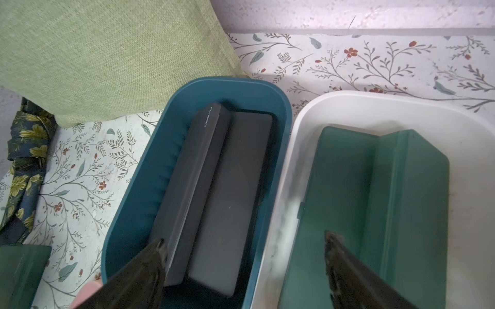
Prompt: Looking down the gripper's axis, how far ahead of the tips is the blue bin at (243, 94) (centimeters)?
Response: 17.2

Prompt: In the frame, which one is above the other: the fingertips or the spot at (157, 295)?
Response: the fingertips

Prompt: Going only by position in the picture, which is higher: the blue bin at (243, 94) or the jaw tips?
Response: the blue bin at (243, 94)

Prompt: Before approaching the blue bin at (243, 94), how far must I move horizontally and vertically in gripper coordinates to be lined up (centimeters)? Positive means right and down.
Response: -0.5, -4.8

